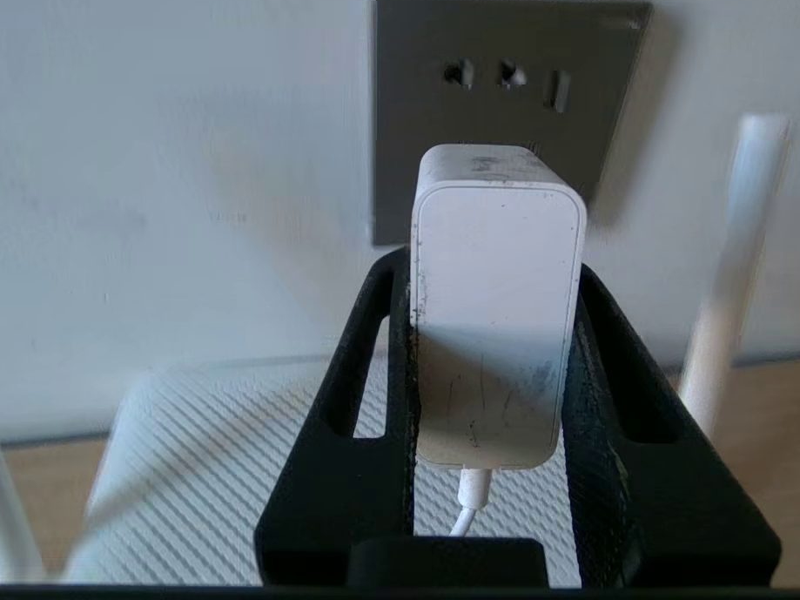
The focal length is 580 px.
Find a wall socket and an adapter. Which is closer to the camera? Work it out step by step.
Wall socket: at (506, 70), depth ≈ 18.3 cm
Adapter: at (497, 304), depth ≈ 9.6 cm
Compare the depths: 9.6 < 18.3
Answer: adapter
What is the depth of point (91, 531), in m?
0.21
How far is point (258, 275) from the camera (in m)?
0.23
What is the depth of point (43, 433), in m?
0.27
